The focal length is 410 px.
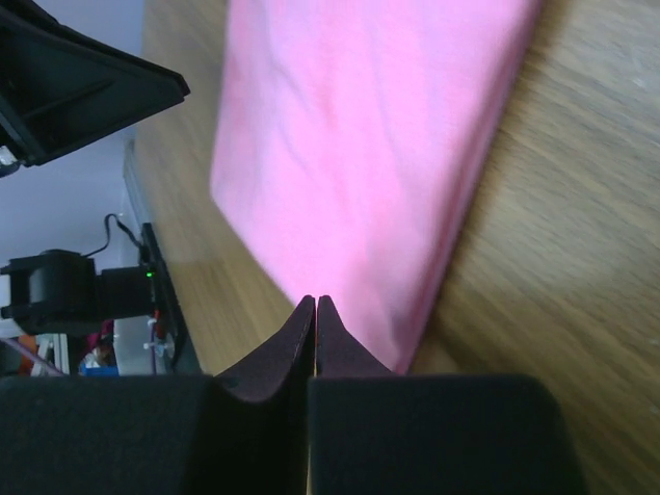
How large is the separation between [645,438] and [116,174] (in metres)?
0.742

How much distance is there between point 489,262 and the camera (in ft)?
0.424

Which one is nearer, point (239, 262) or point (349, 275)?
point (349, 275)

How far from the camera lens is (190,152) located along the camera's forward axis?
1.229 ft

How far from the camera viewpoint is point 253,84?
25.1 cm

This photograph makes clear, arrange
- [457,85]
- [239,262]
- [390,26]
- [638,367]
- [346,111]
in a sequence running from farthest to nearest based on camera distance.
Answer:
1. [239,262]
2. [346,111]
3. [390,26]
4. [457,85]
5. [638,367]

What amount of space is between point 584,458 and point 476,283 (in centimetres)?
5.5

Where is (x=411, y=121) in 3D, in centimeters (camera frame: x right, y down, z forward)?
(2.9, -4.4, 14.5)

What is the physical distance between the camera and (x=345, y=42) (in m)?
0.172

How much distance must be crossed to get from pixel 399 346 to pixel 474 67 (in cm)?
10.1

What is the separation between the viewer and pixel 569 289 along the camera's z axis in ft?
0.359

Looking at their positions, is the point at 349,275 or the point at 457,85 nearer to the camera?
the point at 457,85

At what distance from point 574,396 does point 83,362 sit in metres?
2.468

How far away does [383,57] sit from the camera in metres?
0.154

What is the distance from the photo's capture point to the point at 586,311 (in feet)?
0.348

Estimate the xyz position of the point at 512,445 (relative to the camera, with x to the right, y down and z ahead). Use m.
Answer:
(0.014, 0.015, 0.030)

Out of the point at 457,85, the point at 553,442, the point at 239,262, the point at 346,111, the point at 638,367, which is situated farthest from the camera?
the point at 239,262

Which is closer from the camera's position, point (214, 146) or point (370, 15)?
point (370, 15)

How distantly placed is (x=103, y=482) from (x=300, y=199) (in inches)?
7.42

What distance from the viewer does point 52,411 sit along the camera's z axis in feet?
0.107

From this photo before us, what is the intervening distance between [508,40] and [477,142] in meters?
0.029

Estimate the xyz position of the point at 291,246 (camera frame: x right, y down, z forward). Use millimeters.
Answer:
(-21, 0, 224)

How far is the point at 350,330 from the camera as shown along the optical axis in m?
0.185
